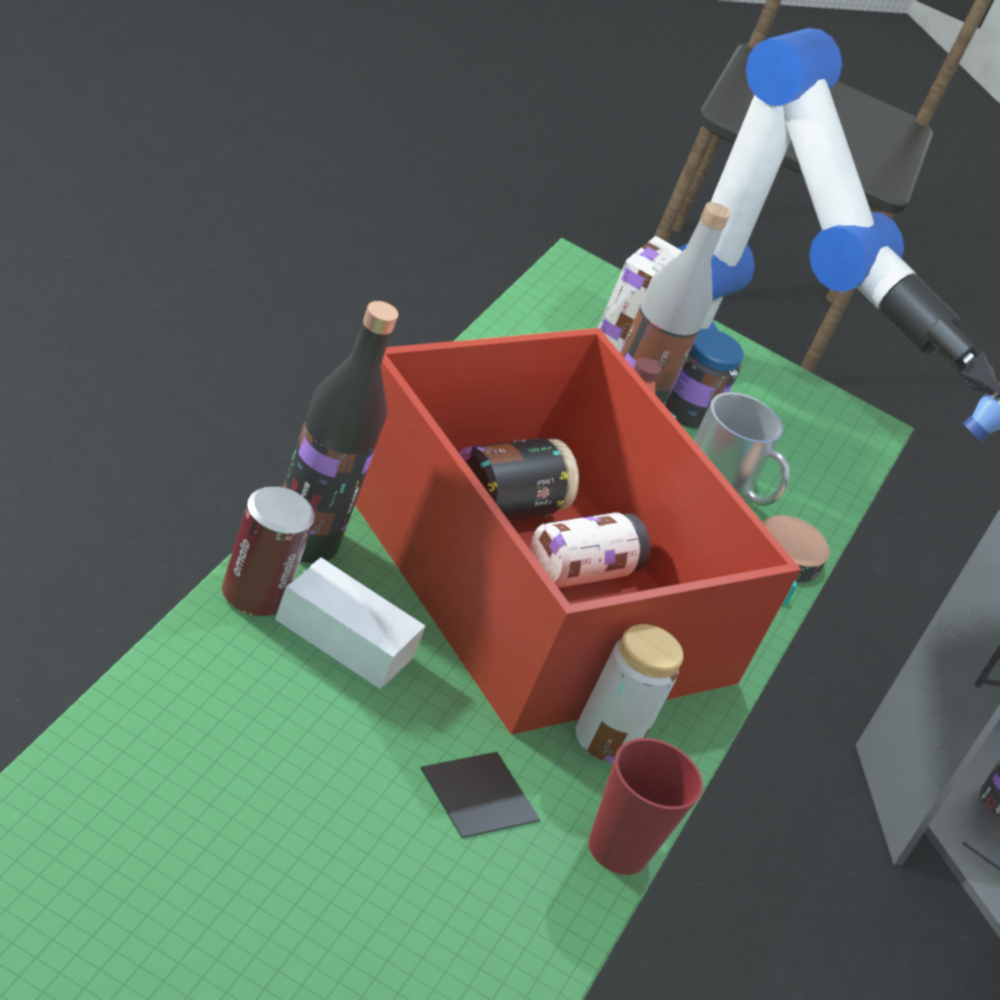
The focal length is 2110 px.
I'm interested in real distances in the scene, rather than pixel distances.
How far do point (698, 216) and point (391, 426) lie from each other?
2.65 metres

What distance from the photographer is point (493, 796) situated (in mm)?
2009

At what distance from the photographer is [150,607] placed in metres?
3.23

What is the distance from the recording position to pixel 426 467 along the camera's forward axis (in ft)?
7.06

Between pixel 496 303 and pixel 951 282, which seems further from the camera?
pixel 951 282

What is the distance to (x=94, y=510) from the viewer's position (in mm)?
3359

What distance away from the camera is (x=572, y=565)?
87.77 inches

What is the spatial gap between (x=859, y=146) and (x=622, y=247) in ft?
1.92

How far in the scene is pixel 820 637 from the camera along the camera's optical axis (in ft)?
12.15

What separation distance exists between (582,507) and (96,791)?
2.434ft

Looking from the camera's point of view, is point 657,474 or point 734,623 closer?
point 734,623

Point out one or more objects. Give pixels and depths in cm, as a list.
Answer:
- mug (743, 443): 241.0 cm
- cup (637, 819): 192.8 cm

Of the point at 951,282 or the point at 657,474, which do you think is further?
the point at 951,282

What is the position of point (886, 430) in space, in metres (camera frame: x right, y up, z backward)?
(0.501, 0.090, -2.733)

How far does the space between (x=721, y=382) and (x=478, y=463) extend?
0.42 metres

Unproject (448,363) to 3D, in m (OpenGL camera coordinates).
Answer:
(-0.056, 0.147, -2.271)

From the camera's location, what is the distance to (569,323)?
8.817 ft

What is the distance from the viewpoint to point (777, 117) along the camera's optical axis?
249.1 cm
